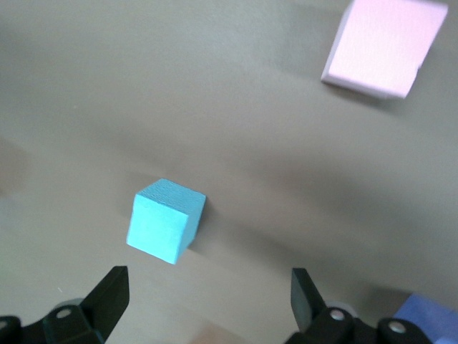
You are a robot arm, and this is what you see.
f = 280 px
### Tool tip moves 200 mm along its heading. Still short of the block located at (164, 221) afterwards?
no

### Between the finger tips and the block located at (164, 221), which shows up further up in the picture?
The block located at (164, 221) is further up in the picture.

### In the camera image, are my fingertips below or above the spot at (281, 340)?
The fingertips appear above the spot at (281, 340) in the camera image.

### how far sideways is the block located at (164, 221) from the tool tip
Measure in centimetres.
Best guess: 5.6 cm left.

